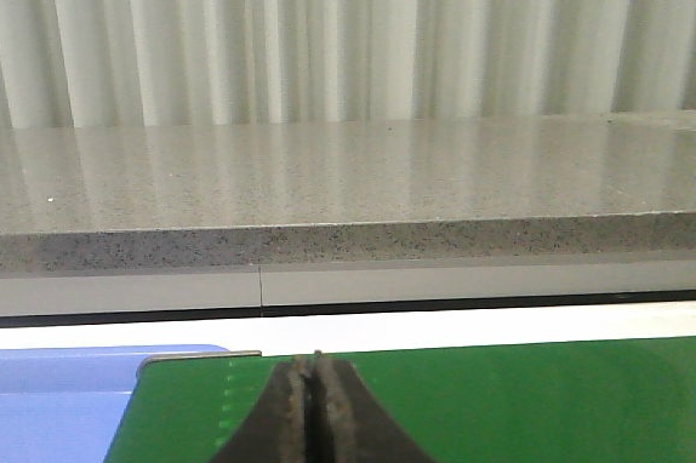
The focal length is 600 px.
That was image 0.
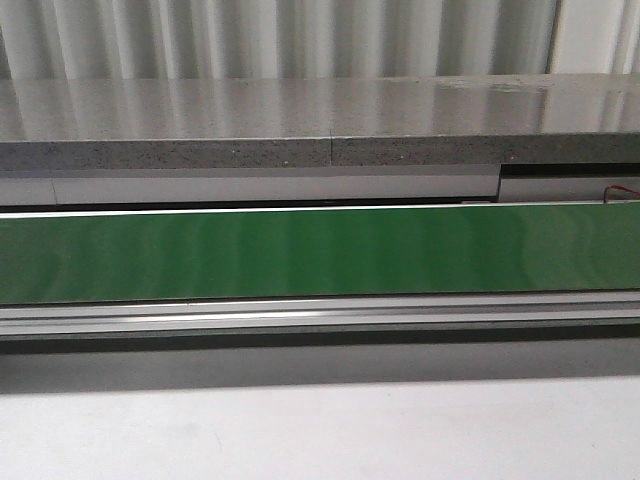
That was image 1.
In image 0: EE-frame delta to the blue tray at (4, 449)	19 cm left, 17 cm down and 22 cm forward.
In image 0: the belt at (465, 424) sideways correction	8 cm right.
